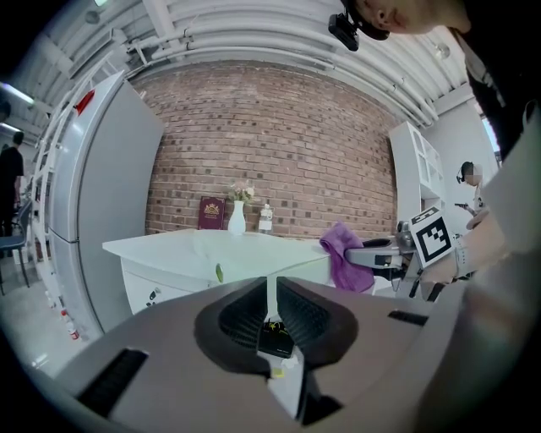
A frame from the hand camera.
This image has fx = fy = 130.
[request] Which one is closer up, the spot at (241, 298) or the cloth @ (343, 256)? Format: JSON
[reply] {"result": "spot at (241, 298)"}
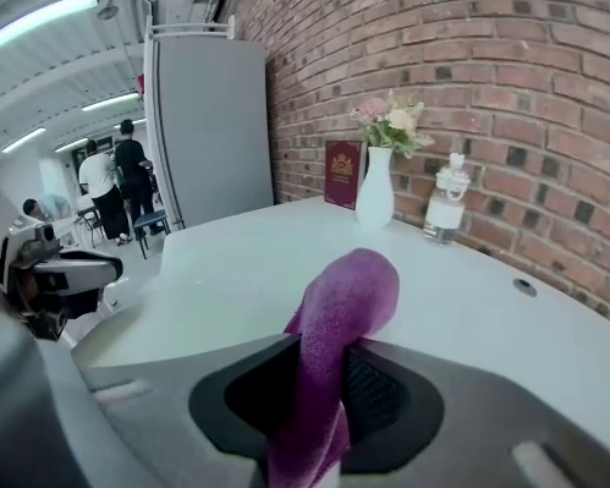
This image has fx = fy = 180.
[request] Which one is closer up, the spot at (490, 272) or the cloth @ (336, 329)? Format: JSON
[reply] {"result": "cloth @ (336, 329)"}
